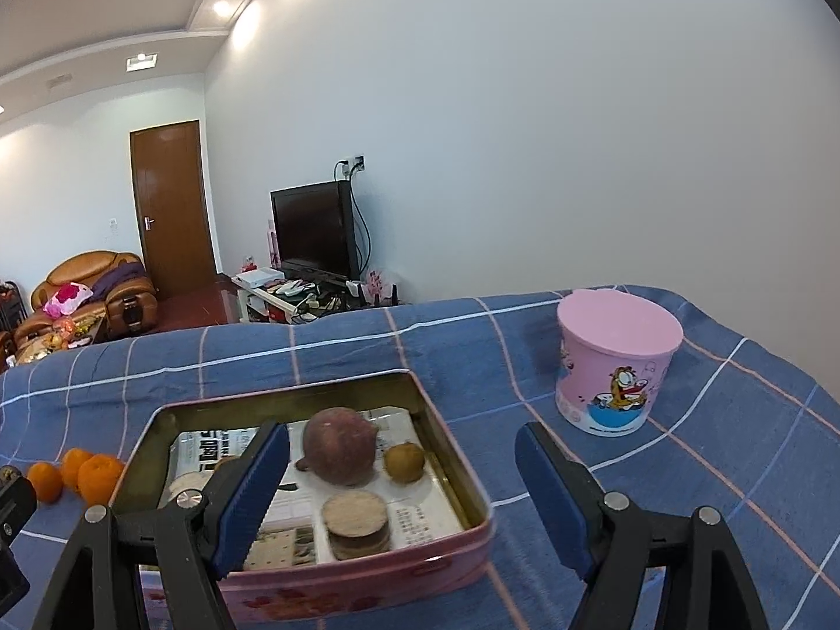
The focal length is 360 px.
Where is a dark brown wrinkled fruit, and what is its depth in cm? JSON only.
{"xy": [339, 440], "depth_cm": 19.8}
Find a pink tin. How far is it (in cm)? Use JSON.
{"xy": [621, 340], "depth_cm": 20.7}
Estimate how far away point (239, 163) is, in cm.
266.8
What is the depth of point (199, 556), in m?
0.052
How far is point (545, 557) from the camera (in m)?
0.150
